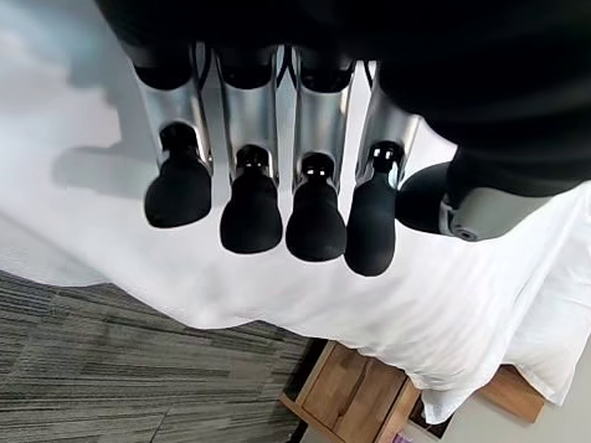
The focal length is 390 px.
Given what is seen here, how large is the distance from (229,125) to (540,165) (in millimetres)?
80

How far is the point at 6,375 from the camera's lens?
75.5 cm

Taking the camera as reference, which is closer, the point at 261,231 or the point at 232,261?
the point at 261,231

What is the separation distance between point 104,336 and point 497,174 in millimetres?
937

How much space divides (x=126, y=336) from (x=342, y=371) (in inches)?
30.37

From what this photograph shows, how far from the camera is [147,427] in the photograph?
3.231ft

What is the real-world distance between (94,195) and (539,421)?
57.91 inches

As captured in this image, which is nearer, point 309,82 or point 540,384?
point 309,82

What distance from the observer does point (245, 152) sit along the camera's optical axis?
0.12 m

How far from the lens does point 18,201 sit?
135 mm

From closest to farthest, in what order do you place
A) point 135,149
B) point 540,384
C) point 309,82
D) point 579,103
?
point 579,103 < point 309,82 < point 135,149 < point 540,384

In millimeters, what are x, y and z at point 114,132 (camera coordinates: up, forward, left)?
(31, 143, 63)

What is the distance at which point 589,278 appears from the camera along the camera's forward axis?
1109mm

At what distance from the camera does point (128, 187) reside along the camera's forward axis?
153mm

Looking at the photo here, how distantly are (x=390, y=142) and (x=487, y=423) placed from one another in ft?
4.72

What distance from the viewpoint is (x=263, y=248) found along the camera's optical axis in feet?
0.37

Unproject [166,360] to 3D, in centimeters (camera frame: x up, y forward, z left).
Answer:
(-34.9, 97.0, 32.0)

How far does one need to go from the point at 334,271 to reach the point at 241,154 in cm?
14.4

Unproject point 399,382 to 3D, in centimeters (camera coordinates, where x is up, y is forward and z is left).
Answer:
(-54.8, 127.3, -35.2)

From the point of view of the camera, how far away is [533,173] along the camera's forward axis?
0.08 meters

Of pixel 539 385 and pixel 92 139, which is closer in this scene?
pixel 92 139

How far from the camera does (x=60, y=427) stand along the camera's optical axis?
0.84m

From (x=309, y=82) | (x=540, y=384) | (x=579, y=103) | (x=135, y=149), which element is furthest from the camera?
(x=540, y=384)
